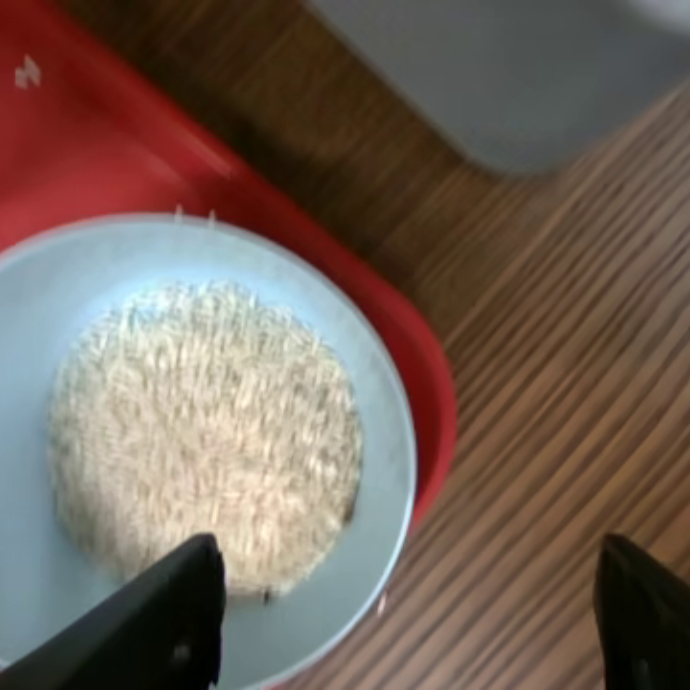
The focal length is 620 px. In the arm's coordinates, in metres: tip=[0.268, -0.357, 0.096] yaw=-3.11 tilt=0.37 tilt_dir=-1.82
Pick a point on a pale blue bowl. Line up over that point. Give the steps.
Pale blue bowl: at (6, 581)
Spot straight below the gripper: (384, 448)
Error right in the picture ≈ -0.095 m
Error up in the picture ≈ -0.032 m
Picture right, in the arm's axes = (cos(yaw), sin(yaw)) = (cos(-3.11), sin(-3.11)) = (-1.000, -0.032)
Picture up, in the arm's axes = (-sin(yaw), cos(yaw)) = (0.032, -1.000)
Move = error right * picture right + error up * picture up = -0.095 * (-1.000, -0.032) + (-0.032) * (0.032, -1.000) = (0.094, 0.035) m
Target = tip + move = (0.268, -0.357) + (0.094, 0.035) = (0.362, -0.322) m
Length of the move = sqrt(0.094^2 + 0.035^2) = 0.100 m
Lined up before the move (within 0.02 m)? 0.100 >= 0.02, so no
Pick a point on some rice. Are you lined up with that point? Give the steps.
Rice: at (207, 437)
Spot straight below the gripper: (384, 448)
Error right in the picture ≈ -0.049 m
Error up in the picture ≈ 0.000 m
Picture right, in the arm's axes = (cos(yaw), sin(yaw)) = (cos(-3.11), sin(-3.11)) = (-1.000, -0.032)
Picture up, in the arm's axes = (-sin(yaw), cos(yaw)) = (0.032, -1.000)
Move = error right * picture right + error up * picture up = -0.049 * (-1.000, -0.032) + 0.000 * (0.032, -1.000) = (0.049, 0.002) m
Target = tip + move = (0.268, -0.357) + (0.049, 0.002) = (0.317, -0.355) m
Length of the move = sqrt(0.049^2 + 0.002^2) = 0.049 m
Lined up (within 0.02 m)? 0.049 >= 0.02, so no
